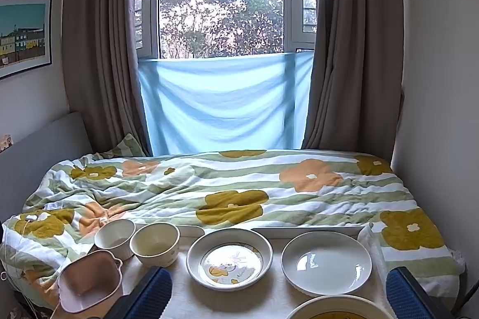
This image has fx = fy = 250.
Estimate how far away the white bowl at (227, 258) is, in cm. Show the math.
Physical span: about 17.5 cm
Edge pixels: (186, 259), (272, 259)
Apparent span = 272 - 186 = 86 px
Depth = focal length * physical span / apparent span = 250 * 17.5 / 86 = 50.9 cm
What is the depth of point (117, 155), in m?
1.455
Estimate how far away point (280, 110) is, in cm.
160.8
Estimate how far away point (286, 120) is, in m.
1.642
